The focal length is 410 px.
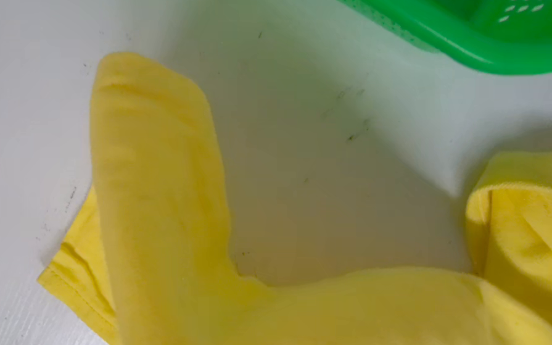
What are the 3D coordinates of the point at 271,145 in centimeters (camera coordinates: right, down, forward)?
(-0.6, -1.7, 31.3)

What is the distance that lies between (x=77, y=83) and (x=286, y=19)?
0.531 feet

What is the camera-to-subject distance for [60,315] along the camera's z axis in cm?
29.1

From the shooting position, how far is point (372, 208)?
1.044 ft

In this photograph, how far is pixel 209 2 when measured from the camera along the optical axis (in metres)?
0.312

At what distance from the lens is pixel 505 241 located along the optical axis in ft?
1.047

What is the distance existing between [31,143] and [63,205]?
5.2 centimetres

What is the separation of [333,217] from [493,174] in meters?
0.107

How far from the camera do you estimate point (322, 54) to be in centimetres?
31.9

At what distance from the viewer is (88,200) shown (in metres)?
0.293

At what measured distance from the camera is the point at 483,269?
0.319 meters

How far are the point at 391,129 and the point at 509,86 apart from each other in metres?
0.083

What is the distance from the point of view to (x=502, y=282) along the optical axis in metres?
0.319

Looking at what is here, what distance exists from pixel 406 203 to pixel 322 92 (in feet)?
0.315

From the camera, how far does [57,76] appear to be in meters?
0.297

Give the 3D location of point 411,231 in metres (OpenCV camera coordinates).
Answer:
(0.093, 0.041, 0.320)

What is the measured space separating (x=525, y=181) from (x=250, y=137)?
183 mm

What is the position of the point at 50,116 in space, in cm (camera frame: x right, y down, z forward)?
(-17.3, -4.1, 29.6)
